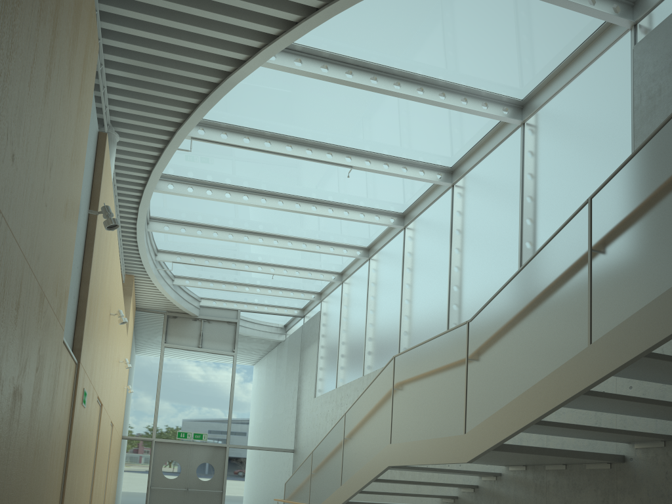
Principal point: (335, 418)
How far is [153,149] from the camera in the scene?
7288mm

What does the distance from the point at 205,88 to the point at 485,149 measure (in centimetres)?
398

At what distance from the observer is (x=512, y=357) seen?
4.26 meters

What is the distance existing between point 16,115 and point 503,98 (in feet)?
21.4

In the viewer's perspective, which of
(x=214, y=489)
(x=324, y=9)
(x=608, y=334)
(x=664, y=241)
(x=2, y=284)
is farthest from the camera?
(x=214, y=489)

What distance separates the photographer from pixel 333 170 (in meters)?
8.70

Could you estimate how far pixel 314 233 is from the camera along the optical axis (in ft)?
36.7

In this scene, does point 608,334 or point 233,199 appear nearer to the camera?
point 608,334

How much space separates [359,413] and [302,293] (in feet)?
28.0

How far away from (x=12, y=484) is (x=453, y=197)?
7.87 metres

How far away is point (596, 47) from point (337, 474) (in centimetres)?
578

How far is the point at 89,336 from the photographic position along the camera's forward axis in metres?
5.12

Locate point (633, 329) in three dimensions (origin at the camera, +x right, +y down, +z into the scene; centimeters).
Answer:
(170, -51, 318)

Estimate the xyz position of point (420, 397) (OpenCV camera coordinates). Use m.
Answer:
(0.86, -0.22, 5.62)

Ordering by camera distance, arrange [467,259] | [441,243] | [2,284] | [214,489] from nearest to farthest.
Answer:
[2,284] → [467,259] → [441,243] → [214,489]

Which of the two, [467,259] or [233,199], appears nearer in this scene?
[467,259]

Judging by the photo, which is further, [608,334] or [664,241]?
[608,334]

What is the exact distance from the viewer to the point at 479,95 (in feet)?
22.6

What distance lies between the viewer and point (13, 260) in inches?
88.4

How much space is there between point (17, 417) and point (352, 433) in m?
5.10

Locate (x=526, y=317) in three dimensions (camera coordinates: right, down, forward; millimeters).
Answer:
(1415, -749, 4139)

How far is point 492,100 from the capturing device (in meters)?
6.96

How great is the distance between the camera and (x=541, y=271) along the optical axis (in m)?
4.03
